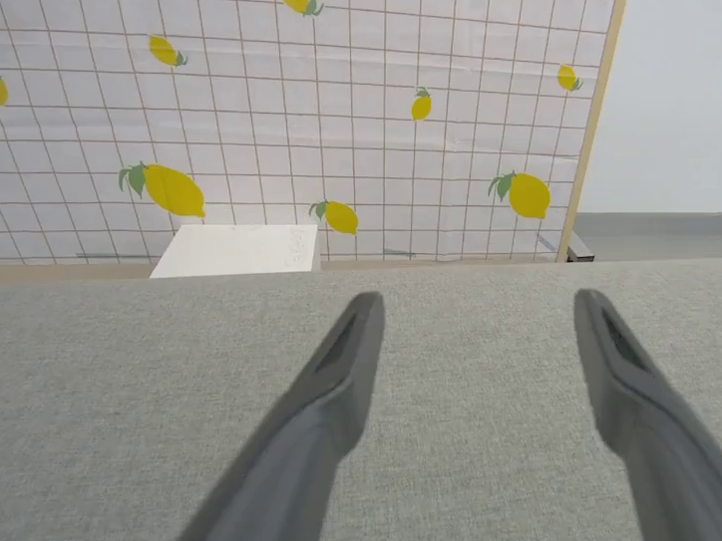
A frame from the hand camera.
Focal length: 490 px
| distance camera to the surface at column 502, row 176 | 83.6 cm |
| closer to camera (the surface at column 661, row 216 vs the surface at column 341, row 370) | the surface at column 341, row 370 |
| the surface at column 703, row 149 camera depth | 98.4 cm |
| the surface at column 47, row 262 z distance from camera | 92.4 cm |
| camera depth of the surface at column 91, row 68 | 74.4 cm |
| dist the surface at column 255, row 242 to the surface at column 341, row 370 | 77.7 cm |
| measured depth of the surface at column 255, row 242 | 84.3 cm |
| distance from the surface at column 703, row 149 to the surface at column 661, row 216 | 18.4 cm |
